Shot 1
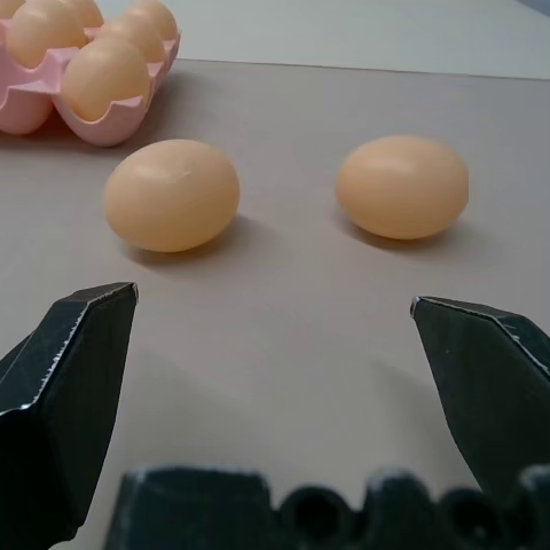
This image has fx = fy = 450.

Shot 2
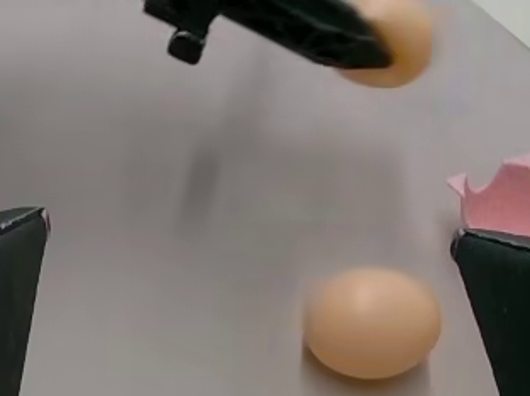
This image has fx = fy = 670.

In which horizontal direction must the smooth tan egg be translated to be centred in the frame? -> left
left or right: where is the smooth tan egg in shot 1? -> left
